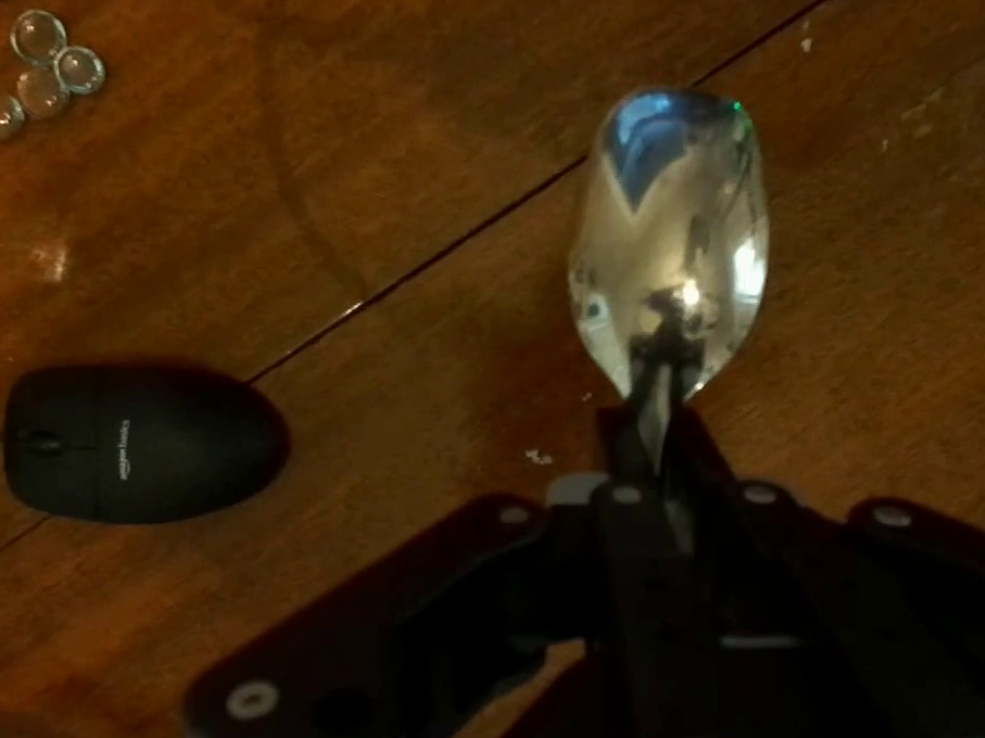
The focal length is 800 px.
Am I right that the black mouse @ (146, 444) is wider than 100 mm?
Nope

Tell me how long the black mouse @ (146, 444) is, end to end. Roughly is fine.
Around 106 mm

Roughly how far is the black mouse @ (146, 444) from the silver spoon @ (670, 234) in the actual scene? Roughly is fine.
Around 219 mm

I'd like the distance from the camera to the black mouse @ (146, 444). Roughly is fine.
Around 292 mm

